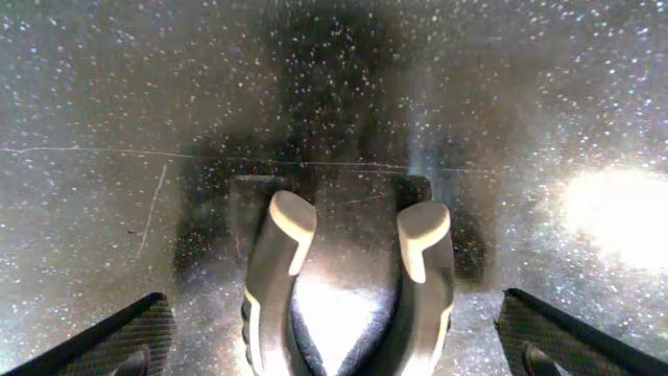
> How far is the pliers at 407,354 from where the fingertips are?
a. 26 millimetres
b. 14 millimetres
a
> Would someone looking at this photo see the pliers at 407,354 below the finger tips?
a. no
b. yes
b
